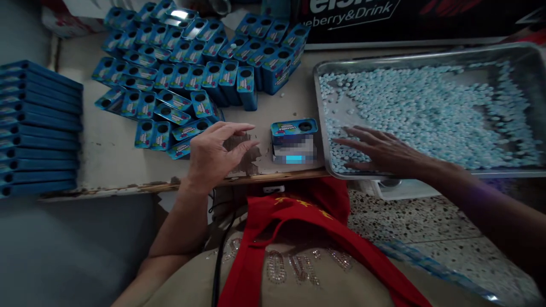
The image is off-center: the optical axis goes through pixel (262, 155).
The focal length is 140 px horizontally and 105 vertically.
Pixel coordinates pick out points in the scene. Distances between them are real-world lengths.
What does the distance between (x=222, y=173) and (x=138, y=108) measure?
286 mm

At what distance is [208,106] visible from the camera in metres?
0.284

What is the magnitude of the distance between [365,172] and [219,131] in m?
0.337

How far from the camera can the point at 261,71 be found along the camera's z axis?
304 millimetres

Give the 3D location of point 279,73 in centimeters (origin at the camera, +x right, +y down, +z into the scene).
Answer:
(3.8, -24.2, 30.5)

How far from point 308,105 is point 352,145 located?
184 mm

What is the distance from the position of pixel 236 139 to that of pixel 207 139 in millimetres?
195

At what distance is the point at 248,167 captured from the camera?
0.352 meters

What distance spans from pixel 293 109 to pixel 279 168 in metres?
0.209

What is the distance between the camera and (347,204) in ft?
1.337

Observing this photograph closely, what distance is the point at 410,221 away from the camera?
3.276 ft

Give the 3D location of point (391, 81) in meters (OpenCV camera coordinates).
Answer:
(0.340, -0.257, 0.357)

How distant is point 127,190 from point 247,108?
1.414 feet

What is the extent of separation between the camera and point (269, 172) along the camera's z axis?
346mm

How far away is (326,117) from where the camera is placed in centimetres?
34.9

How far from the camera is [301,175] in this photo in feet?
1.102

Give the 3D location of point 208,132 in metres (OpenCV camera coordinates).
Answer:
(-0.073, -0.040, 0.184)

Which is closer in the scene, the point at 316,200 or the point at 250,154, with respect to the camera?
the point at 250,154

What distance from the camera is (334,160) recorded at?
32.8cm
